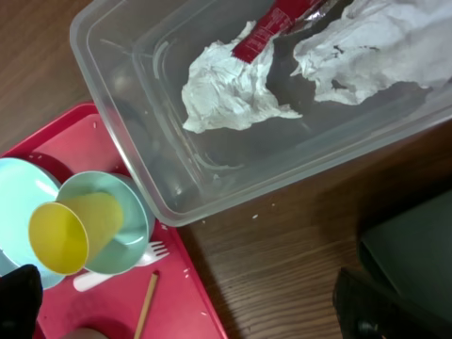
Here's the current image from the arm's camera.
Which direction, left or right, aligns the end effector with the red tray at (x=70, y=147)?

left

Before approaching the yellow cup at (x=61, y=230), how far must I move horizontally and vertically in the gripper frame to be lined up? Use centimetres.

left by 14.0 centimetres, down by 13.0 centimetres

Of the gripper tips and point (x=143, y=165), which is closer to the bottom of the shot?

the gripper tips

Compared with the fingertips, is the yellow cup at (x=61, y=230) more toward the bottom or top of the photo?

top

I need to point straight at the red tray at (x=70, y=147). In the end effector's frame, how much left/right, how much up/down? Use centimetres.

left by 14.7 centimetres, down by 6.2 centimetres

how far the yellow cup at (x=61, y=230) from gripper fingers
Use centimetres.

about 28.1 centimetres

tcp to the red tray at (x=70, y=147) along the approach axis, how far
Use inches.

about 11.1 inches

